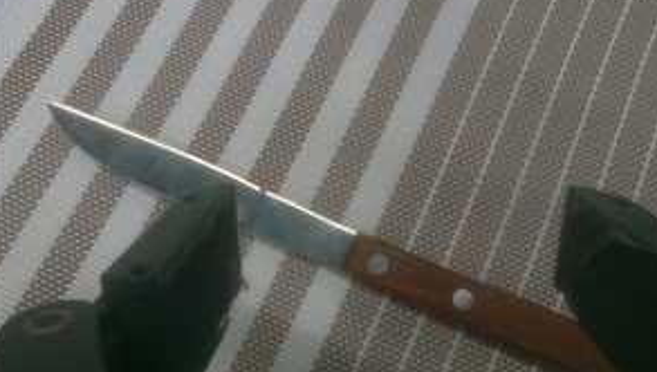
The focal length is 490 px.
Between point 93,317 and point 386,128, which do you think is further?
point 386,128

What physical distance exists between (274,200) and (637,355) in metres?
0.118

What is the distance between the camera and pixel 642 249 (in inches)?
2.81

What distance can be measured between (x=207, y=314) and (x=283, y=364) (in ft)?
0.270

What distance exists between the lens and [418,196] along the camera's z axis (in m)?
0.170

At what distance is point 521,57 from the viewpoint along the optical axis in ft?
0.593

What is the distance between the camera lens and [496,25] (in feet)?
0.602

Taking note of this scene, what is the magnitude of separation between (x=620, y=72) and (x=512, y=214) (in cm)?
7.2

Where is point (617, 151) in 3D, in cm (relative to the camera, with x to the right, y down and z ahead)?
(10.7, -1.3, 17.4)

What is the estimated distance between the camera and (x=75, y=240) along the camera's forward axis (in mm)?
165

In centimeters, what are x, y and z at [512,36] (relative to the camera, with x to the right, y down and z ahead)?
(7.1, -5.7, 18.2)

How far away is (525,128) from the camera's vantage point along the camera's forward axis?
0.574 ft

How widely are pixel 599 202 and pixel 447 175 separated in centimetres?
8.7

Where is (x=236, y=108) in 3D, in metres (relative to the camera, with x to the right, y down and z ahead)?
(-0.032, -0.028, 0.176)

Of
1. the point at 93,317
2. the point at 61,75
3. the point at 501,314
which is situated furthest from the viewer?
the point at 61,75

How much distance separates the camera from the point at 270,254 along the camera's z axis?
16.5 cm

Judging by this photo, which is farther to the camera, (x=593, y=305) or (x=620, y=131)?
(x=620, y=131)

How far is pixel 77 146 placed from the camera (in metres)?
0.172

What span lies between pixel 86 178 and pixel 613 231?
0.159m

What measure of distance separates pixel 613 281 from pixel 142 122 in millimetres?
153

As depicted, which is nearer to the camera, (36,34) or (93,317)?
(93,317)

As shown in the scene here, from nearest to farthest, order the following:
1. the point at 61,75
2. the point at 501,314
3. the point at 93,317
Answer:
the point at 93,317 → the point at 501,314 → the point at 61,75

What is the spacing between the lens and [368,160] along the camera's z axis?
172 millimetres
